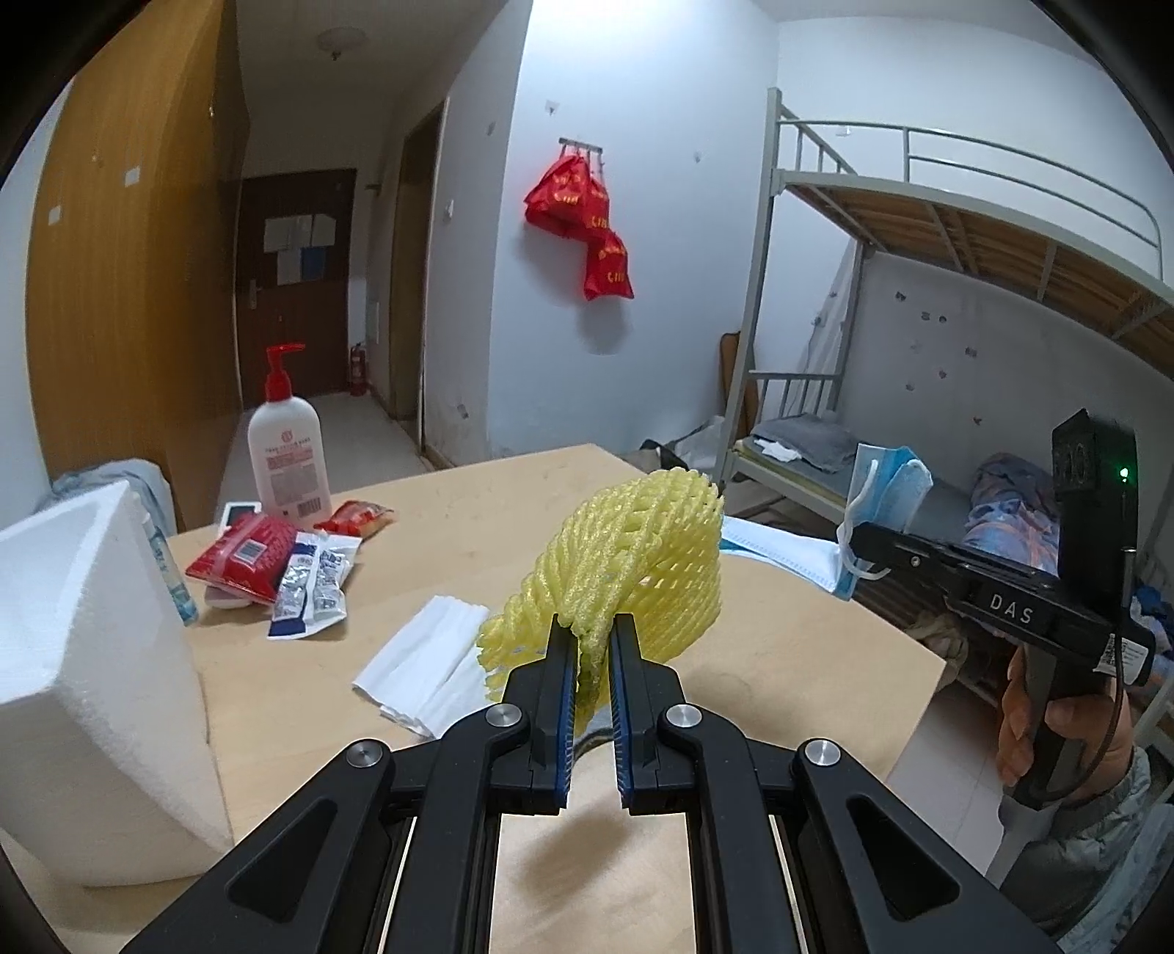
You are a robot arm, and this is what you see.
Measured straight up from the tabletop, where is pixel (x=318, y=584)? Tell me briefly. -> Pixel (x=318, y=584) is 0.021 meters above the tabletop.
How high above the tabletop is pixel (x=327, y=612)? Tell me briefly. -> Relative to the tabletop, the height of pixel (x=327, y=612) is 0.016 meters.
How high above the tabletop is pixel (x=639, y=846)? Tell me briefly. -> Measured up from the tabletop, pixel (x=639, y=846) is at 0.000 meters.
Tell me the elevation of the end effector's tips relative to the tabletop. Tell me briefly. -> The tool tip's height over the tabletop is 0.161 meters.
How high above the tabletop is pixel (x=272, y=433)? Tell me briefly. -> Pixel (x=272, y=433) is 0.121 meters above the tabletop.
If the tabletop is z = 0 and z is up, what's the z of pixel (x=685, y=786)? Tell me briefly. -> Measured up from the tabletop, pixel (x=685, y=786) is at 0.182 meters.
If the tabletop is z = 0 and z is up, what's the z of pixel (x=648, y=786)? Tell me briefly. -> Relative to the tabletop, the height of pixel (x=648, y=786) is 0.182 meters.
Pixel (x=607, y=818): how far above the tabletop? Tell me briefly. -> Pixel (x=607, y=818) is 0.000 meters above the tabletop.
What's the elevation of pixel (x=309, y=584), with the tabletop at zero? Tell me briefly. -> Relative to the tabletop, the height of pixel (x=309, y=584) is 0.021 meters.
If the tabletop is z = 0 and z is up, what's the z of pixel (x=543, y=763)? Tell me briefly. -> Relative to the tabletop, the height of pixel (x=543, y=763) is 0.178 meters.
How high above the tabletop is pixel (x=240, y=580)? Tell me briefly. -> Measured up from the tabletop, pixel (x=240, y=580) is at 0.039 meters.
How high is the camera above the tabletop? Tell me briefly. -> The camera is 0.253 meters above the tabletop.
